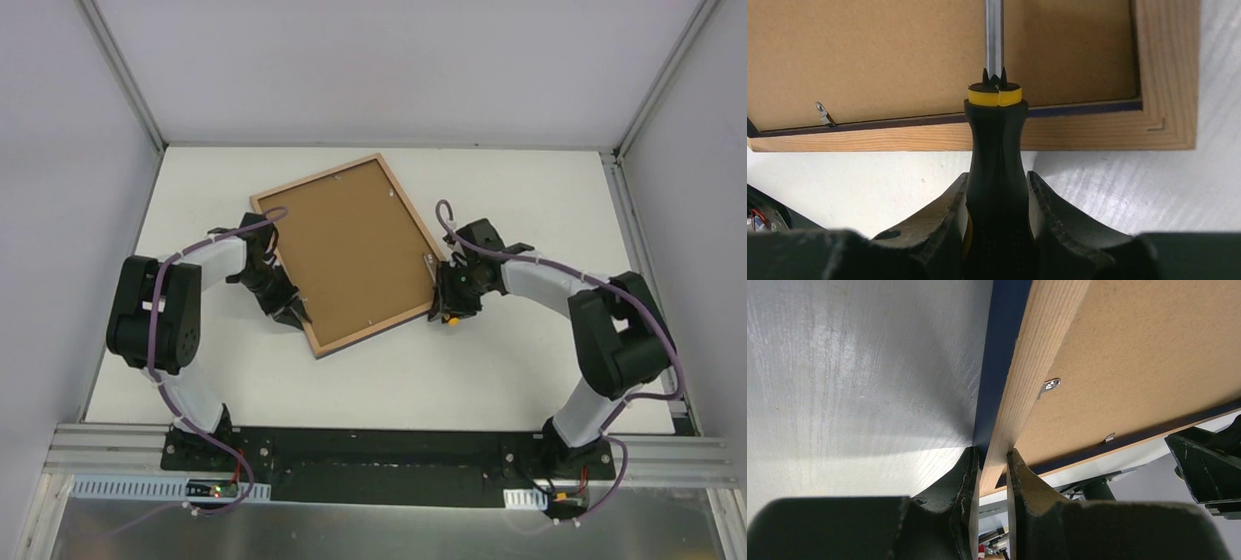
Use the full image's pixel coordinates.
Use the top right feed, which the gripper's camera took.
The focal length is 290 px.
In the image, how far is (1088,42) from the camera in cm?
10.7

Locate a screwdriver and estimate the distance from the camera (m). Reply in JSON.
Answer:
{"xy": [996, 155], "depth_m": 0.109}

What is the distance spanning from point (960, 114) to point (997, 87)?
0.048 metres

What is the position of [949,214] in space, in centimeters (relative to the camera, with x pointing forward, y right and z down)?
(9.0, -1.4, 2.3)

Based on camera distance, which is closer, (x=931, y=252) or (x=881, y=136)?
(x=931, y=252)

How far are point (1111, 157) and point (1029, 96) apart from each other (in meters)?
0.046

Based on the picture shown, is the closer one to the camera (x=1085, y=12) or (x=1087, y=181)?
(x=1085, y=12)

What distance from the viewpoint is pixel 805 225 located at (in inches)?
15.29

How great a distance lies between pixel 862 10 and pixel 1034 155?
4.45 inches

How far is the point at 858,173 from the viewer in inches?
9.56

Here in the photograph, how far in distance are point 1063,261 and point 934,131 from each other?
0.107m

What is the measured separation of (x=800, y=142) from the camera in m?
0.233

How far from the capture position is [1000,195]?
0.365 ft

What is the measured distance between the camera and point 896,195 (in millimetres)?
235

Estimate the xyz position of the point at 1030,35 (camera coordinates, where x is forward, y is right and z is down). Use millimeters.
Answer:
(116, 15, -42)

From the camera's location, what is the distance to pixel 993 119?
105 mm

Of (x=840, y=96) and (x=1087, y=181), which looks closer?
(x=1087, y=181)

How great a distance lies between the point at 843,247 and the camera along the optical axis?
36mm
